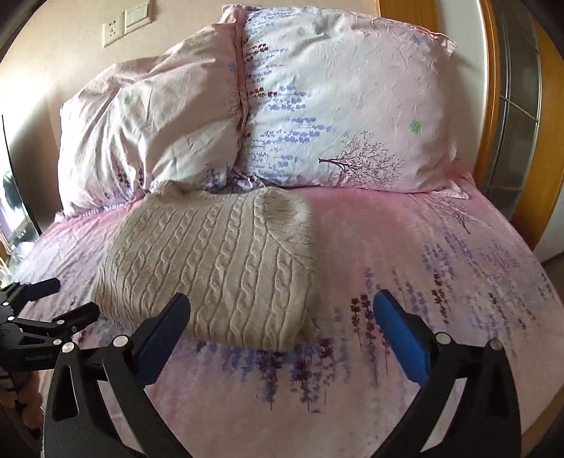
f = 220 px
Could you check if the spot at [408, 229] is closer to the camera than 0.14 m? Return a boolean.
false
Depth comparison between the spot at [234, 361] and the spot at [430, 138]: which is farther? Tell me briefly.
Probably the spot at [430, 138].
Is the spot at [274, 393] at a shallower depth than the spot at [350, 147]? Return a boolean.
true
Between the spot at [428, 339] and the spot at [163, 311], which is further from where the shot was taken? Tell me briefly.
I'd go with the spot at [163, 311].
Can you estimate how far the spot at [350, 147] is from the spot at [428, 339]? Tell me briefly.
Close to 0.307 m.
